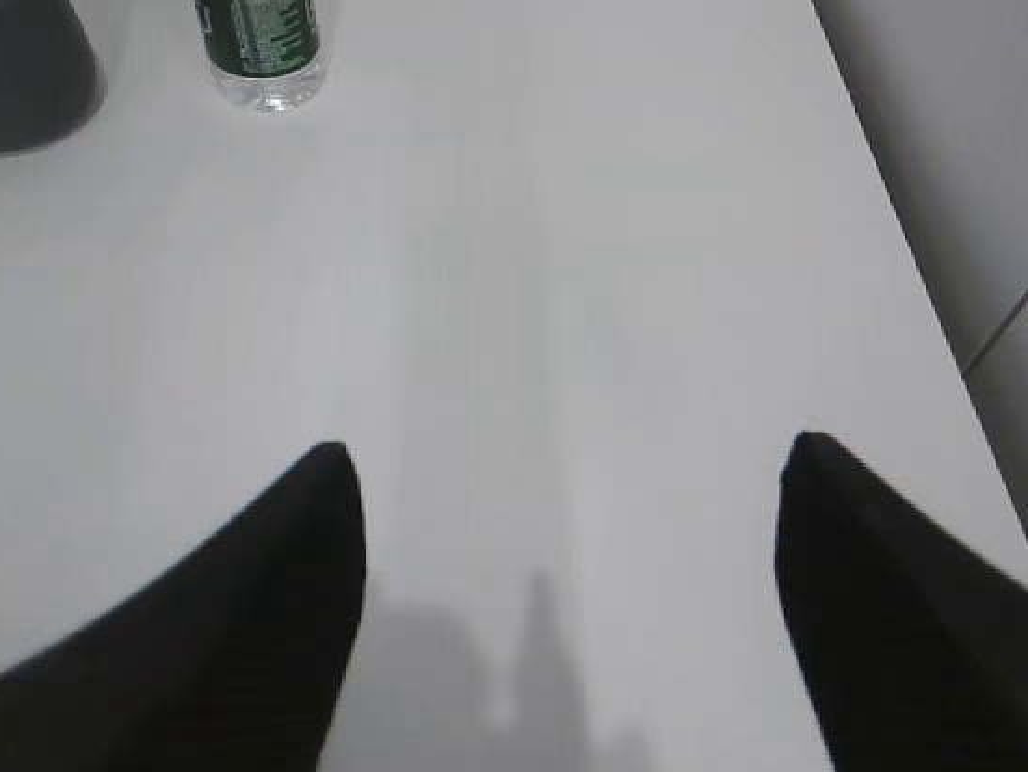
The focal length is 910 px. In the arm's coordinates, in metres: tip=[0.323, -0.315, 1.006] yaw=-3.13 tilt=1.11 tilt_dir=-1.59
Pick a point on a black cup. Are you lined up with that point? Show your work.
Black cup: at (45, 71)
Spot straight below the gripper: below the image
Offset right in the image: about -0.228 m
Offset up in the image: about 0.307 m
Image right, in the arm's axes = (cos(yaw), sin(yaw)) = (cos(-3.13), sin(-3.13)) = (-1.000, -0.012)
Image up, in the arm's axes = (-sin(yaw), cos(yaw)) = (0.012, -1.000)
Move = offset right * image right + offset up * image up = -0.228 * (-1.000, -0.012) + 0.307 * (0.012, -1.000) = (0.232, -0.304) m
Goal = tip + move = (0.323, -0.315) + (0.232, -0.304) = (0.555, -0.619) m
Distance to move = sqrt(0.232^2 + (-0.304)^2) = 0.382 m
Lined up (within 0.02 m)? 0.382 >= 0.02, so no
